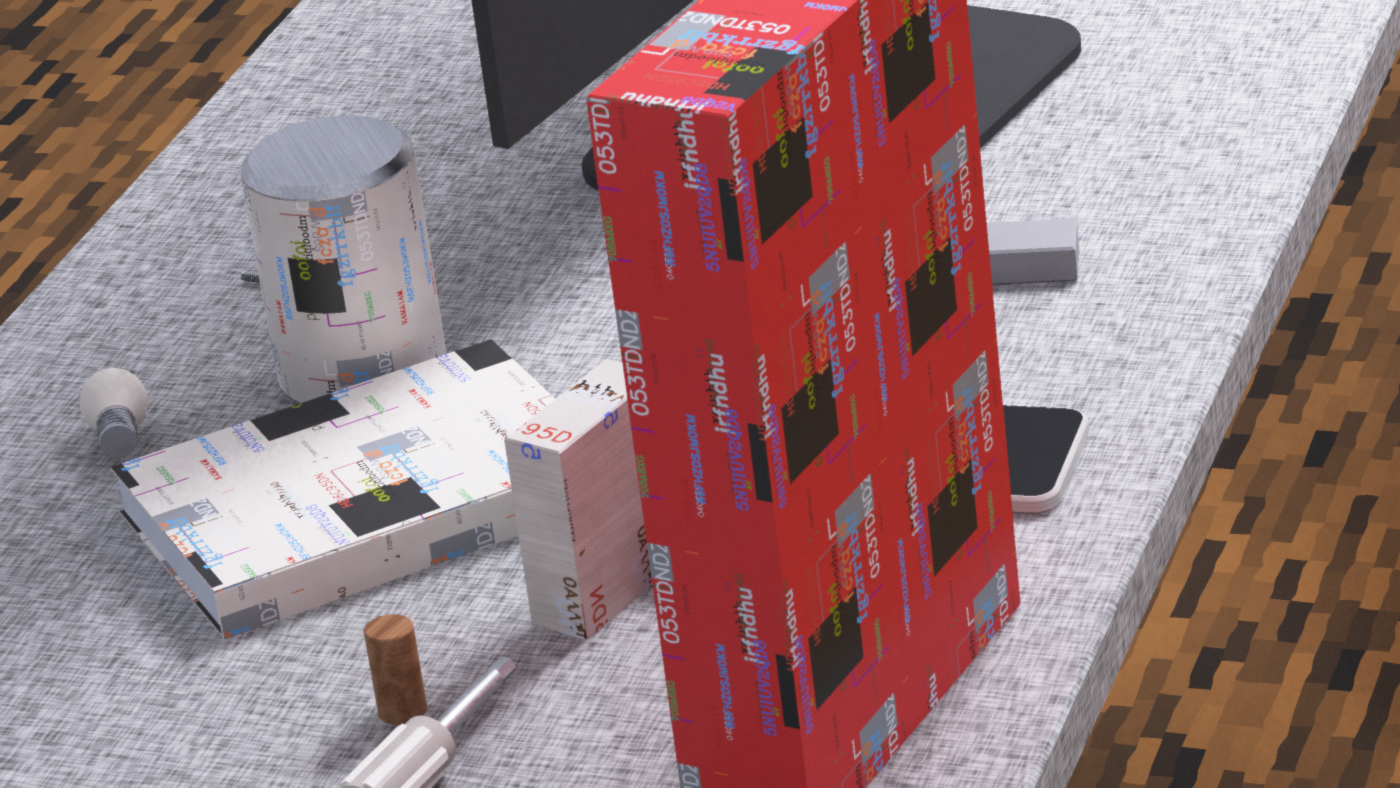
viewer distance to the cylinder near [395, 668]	1.69 m.
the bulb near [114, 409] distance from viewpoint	1.90 m.
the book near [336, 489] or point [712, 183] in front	Point [712, 183].
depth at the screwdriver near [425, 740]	1.65 m.
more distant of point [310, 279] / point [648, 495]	Point [310, 279].
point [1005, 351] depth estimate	1.90 m.
